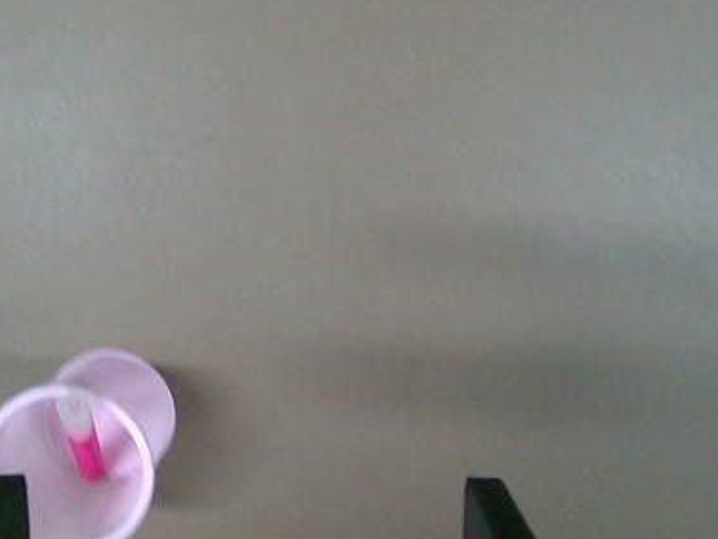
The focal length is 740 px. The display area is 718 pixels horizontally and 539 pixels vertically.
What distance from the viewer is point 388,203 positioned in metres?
0.47

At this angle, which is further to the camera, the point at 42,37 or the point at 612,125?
the point at 612,125

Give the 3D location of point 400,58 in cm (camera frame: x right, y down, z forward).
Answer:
(2.5, -13.1, 45.8)

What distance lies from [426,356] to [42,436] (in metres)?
0.24

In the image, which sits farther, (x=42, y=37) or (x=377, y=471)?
(x=377, y=471)

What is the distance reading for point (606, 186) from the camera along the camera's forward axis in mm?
479

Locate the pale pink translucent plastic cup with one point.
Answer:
[69, 469]

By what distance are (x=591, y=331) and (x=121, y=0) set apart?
361mm

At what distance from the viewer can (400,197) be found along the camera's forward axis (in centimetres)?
46.8

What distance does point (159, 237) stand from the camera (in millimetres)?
456

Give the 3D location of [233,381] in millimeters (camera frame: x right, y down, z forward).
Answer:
(-80, 71, 470)

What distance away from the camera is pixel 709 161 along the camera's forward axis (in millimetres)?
484

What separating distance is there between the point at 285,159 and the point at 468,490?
13.09 inches

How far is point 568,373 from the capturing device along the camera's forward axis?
0.49m

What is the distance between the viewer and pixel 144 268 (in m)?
0.46

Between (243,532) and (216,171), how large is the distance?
0.23 m

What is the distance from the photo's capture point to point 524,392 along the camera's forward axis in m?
0.49

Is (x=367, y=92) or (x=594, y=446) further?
(x=594, y=446)
